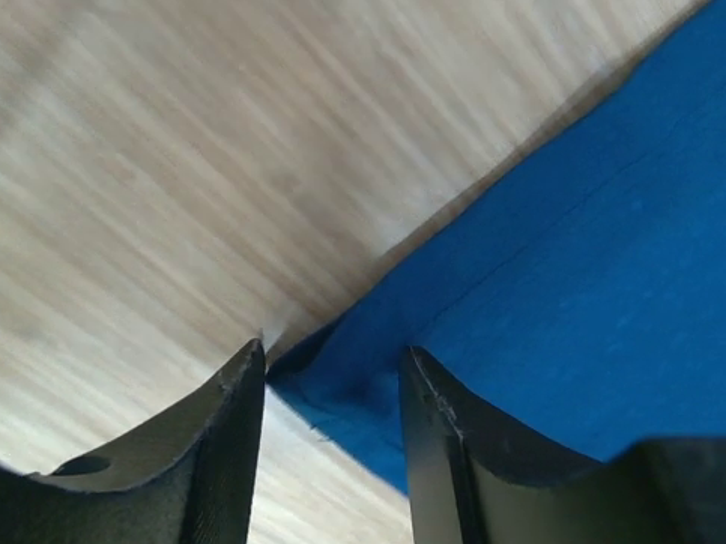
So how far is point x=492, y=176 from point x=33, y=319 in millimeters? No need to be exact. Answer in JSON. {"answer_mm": 114}
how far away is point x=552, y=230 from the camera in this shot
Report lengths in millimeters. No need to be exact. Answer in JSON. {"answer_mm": 152}
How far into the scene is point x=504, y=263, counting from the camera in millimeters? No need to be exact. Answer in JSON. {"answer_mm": 153}
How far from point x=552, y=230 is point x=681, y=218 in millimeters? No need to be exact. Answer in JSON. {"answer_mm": 37}
